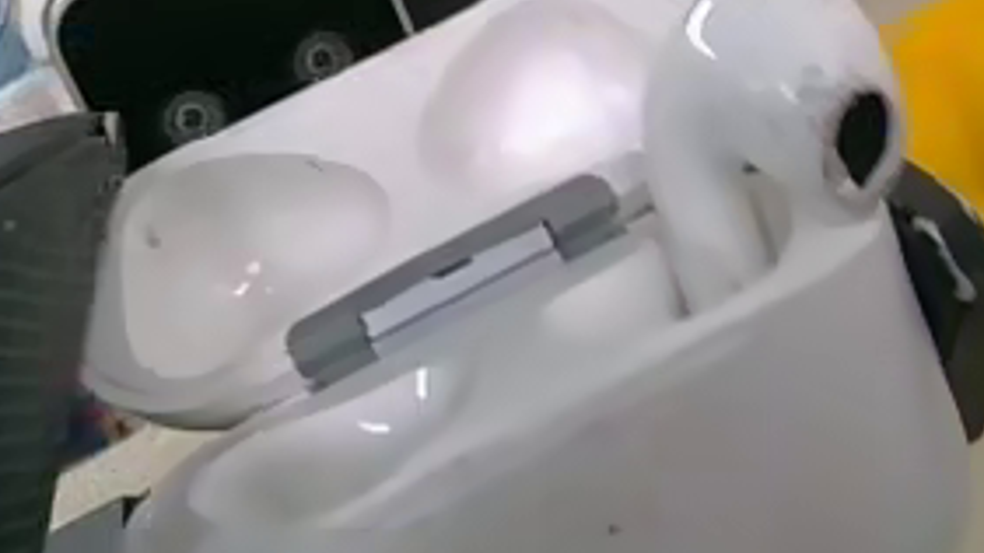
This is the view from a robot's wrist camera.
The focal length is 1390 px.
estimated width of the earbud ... 1.8 cm
